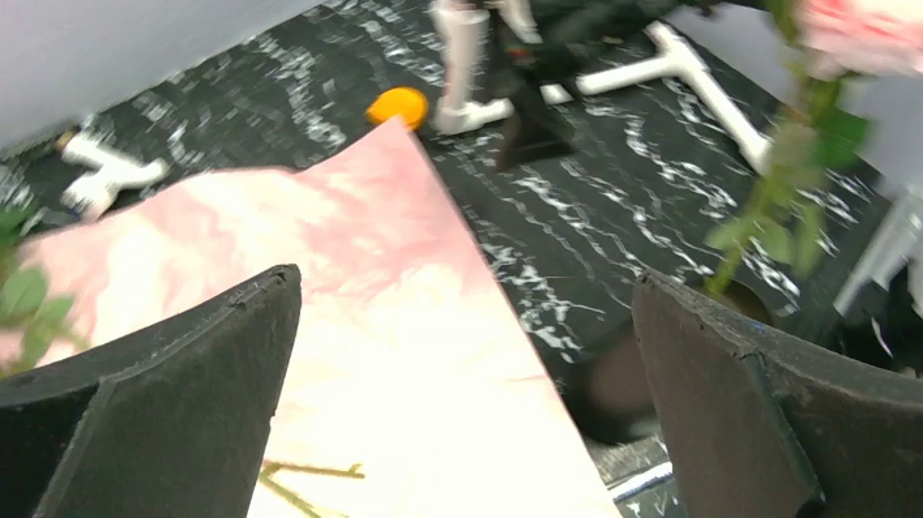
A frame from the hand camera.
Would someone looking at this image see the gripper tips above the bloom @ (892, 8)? no
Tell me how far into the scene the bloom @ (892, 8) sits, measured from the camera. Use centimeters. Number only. 25
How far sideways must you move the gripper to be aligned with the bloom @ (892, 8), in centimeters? right 19
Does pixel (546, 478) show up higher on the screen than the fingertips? no
